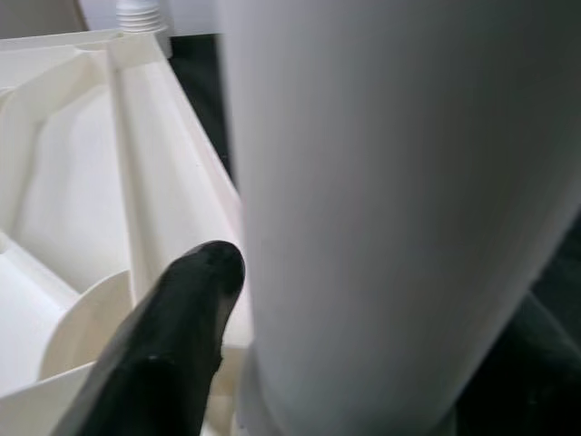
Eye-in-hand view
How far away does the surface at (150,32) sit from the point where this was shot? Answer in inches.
17.1 inches from the camera.
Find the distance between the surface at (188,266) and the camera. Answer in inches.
Maybe 3.0 inches.
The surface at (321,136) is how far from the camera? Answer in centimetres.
The surface at (321,136) sits about 4.7 centimetres away.
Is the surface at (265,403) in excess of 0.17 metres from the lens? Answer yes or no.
no
